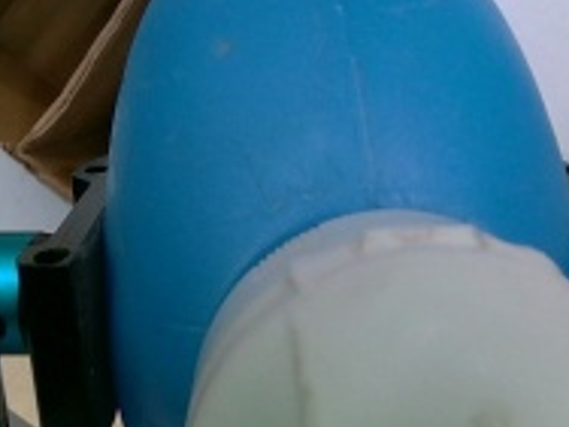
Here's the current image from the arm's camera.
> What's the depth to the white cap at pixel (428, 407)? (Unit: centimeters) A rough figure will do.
Around 5 centimeters
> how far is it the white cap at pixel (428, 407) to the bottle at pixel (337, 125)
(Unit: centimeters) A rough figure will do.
Around 4 centimeters
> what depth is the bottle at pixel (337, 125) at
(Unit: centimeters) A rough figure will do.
Around 8 centimeters
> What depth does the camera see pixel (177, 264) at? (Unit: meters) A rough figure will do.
Around 0.08 meters
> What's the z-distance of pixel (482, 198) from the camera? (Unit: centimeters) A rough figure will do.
Around 8 centimeters
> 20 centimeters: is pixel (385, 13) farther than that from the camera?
Nope
